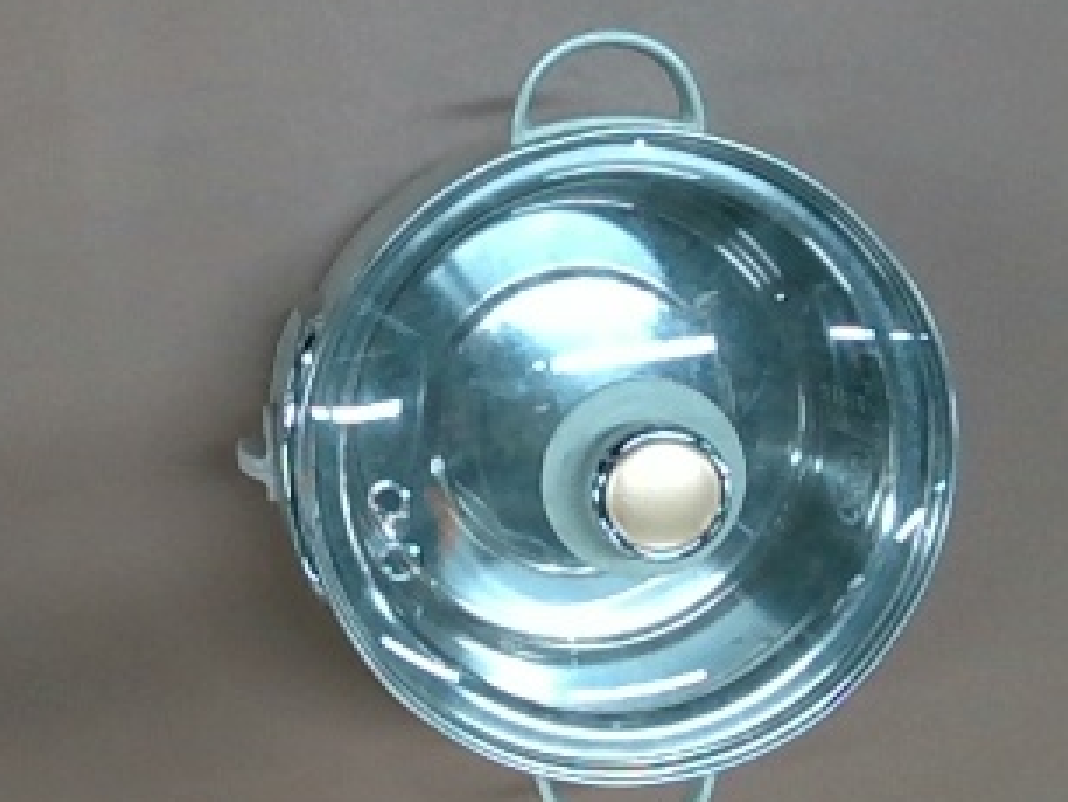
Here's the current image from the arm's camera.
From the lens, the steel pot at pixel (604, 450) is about 44.8cm away.
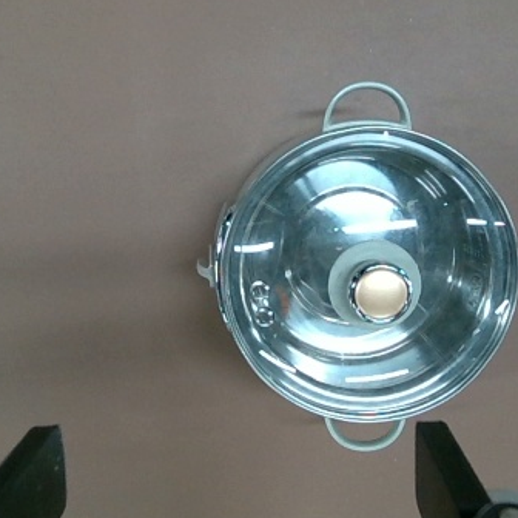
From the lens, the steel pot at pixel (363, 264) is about 43.7cm away.
